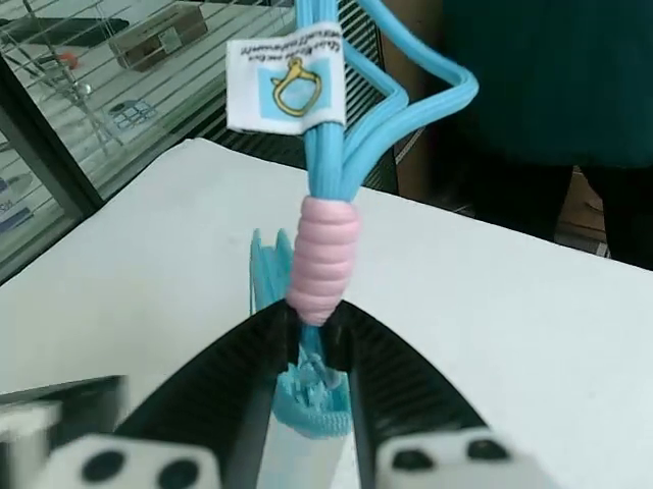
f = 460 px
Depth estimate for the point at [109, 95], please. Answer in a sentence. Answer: The point at [109, 95] appears at a camera distance of 0.695 metres.
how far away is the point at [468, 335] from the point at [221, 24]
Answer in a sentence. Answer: The point at [221, 24] and the point at [468, 335] sit about 0.699 metres from each other.
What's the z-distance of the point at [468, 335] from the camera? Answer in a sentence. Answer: Judging by eye, the point at [468, 335] is 0.426 metres from the camera.
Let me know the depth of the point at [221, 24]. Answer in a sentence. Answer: Judging by eye, the point at [221, 24] is 0.821 metres from the camera.
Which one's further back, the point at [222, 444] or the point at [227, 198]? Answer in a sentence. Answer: Between the point at [222, 444] and the point at [227, 198], the greater distance from the camera belongs to the point at [227, 198].
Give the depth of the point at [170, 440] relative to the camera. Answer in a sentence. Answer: Looking through the camera, the point at [170, 440] is about 0.080 metres away.
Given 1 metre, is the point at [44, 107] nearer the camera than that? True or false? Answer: True.
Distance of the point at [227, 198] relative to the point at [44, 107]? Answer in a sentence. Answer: Going straight from the point at [44, 107] to the point at [227, 198] covers 0.276 metres.
